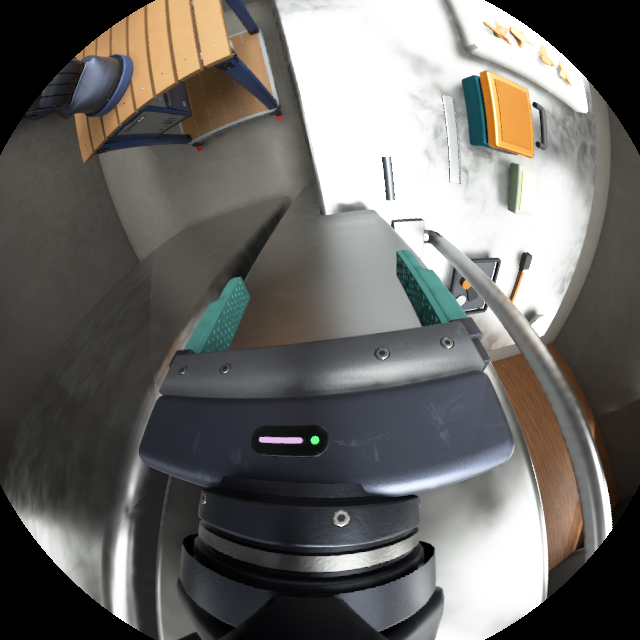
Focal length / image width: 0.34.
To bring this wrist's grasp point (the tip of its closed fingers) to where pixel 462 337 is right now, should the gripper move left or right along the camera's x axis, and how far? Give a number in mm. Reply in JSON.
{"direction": "right", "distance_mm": 46}

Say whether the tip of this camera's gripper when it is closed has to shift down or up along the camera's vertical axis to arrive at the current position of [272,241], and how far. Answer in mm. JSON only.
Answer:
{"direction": "up", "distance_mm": 110}

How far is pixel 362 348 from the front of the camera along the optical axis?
0.063 metres

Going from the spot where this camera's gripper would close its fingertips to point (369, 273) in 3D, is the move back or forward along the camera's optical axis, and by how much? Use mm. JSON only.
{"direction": "forward", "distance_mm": 75}

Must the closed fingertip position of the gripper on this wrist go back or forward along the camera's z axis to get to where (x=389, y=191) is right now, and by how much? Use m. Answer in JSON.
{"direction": "forward", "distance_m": 0.237}

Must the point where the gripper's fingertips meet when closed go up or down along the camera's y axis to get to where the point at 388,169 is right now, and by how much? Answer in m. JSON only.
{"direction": "up", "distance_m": 0.275}

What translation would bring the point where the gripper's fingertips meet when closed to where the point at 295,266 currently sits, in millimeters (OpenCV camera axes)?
(-30, -36, 120)

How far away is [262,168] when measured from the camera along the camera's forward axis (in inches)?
39.95

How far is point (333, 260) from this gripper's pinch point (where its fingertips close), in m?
0.122

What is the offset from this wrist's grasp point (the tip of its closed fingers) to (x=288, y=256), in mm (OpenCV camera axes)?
(-44, -58, 149)

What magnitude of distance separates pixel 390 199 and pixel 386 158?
0.092 metres

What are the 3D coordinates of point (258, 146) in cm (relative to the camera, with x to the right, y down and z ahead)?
(-34.9, -98.5, 92.1)

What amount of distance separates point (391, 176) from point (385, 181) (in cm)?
1.8

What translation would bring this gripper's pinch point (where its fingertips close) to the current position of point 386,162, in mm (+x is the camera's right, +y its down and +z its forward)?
(136, -287, 195)

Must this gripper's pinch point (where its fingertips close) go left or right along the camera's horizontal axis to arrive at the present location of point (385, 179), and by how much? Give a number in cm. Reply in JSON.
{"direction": "right", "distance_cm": 13.8}

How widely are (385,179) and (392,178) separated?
0.050ft

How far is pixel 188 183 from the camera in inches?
40.14

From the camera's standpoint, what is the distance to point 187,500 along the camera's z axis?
0.081m

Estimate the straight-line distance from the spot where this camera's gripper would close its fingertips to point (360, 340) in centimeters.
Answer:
9.3

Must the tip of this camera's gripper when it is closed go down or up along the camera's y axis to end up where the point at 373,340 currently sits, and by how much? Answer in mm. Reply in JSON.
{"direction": "down", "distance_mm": 38}
